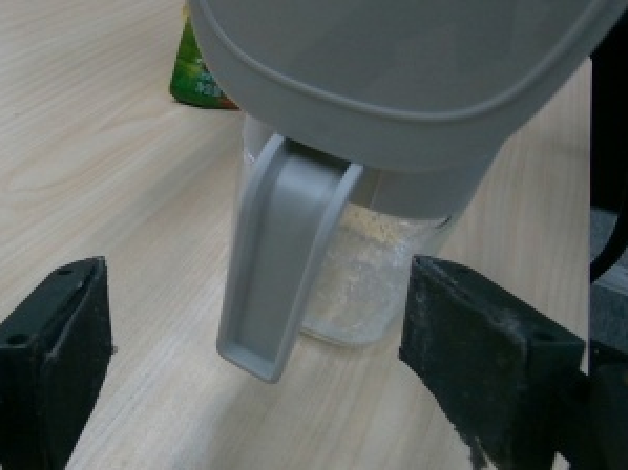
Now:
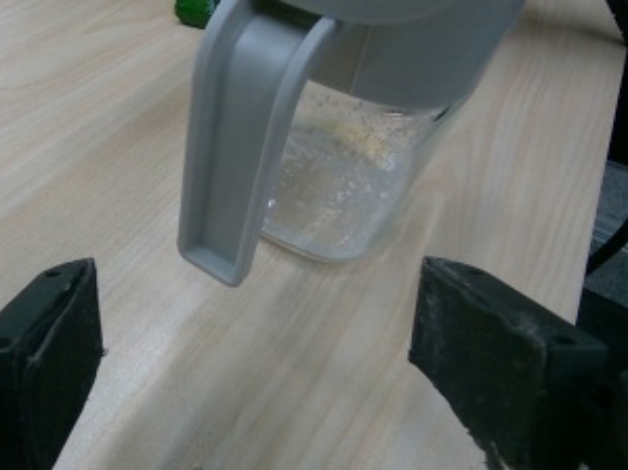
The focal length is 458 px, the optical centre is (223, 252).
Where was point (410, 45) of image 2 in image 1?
[423, 171]
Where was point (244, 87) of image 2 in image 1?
[285, 217]
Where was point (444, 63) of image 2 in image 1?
[451, 183]
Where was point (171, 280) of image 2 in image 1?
[205, 372]
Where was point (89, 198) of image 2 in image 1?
[119, 294]
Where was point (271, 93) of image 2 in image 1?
[310, 223]
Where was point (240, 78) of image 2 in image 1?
[281, 210]
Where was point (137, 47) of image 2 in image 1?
[150, 142]
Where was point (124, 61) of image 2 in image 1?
[140, 157]
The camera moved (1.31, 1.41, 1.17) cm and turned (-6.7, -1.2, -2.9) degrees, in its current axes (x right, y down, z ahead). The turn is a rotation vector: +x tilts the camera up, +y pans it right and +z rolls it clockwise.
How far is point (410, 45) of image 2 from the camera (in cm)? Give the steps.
Match in image 1: (423, 171)
Lens distortion: small
Corrected for the turn = (423, 171) rotated by (6.7, 1.2, 2.9) degrees = (446, 124)
Disparity in y = 124 - 45 = 79 px
Pixels from centre = 124 - 252 = -128 px
Depth = (focal length * move down - pixels from centre * move ahead) / disparity = (458 * 1.41 - (-128) * 1.17) / 79 = (645.78 - (-149.76)) / 79 = 795.54 / 79 = 10.1 cm
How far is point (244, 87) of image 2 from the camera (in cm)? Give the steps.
Match in image 1: (285, 217)
Lens distortion: small
Corrected for the turn = (285, 217) rotated by (6.7, 1.2, 2.9) degrees = (299, 166)
Disparity in y = 166 - 87 = 79 px
Pixels from centre = 166 - 252 = -86 px
Depth = (focal length * move down - pixels from centre * move ahead) / disparity = (458 * 1.41 - (-86) * 1.17) / 79 = (645.78 - (-100.62)) / 79 = 746.4 / 79 = 9.4 cm
